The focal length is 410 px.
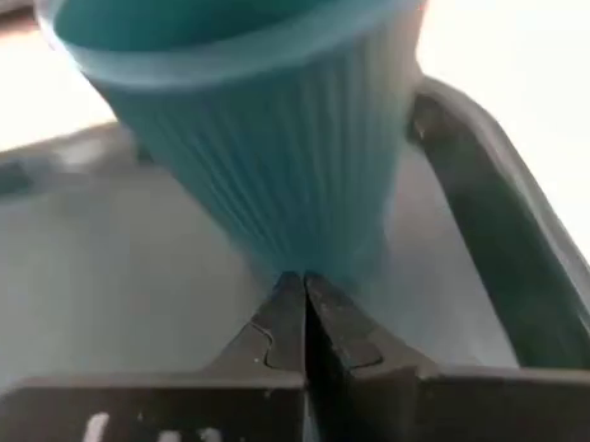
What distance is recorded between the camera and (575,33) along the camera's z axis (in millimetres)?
223

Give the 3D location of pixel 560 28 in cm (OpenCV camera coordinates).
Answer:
(13.8, -10.1, 22.7)

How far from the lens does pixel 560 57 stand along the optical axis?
215 millimetres

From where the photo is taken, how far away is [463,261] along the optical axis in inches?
6.34

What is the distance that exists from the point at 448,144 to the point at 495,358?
88mm

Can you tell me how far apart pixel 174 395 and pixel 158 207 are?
0.182 metres

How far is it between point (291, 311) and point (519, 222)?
0.107 meters

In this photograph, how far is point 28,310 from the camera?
0.182 metres

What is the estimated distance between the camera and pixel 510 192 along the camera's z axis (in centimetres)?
15.5

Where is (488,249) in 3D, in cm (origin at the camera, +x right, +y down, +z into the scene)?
(7.1, 1.0, 15.7)

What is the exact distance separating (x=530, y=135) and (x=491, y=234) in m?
0.064

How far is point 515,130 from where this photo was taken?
0.195 meters

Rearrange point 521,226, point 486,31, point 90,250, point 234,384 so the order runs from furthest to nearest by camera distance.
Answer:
point 486,31
point 90,250
point 521,226
point 234,384

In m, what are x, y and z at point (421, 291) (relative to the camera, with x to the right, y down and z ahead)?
(0.046, 0.026, 0.157)

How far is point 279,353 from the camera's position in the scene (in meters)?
0.064

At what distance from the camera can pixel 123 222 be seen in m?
0.202

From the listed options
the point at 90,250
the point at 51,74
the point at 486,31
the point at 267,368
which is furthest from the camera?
the point at 51,74

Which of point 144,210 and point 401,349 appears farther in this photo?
point 144,210

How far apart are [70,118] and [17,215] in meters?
0.079

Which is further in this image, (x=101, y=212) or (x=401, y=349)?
(x=101, y=212)

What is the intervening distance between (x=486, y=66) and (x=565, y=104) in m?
0.043

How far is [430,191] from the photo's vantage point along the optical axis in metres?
0.180

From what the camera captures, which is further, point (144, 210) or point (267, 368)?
point (144, 210)
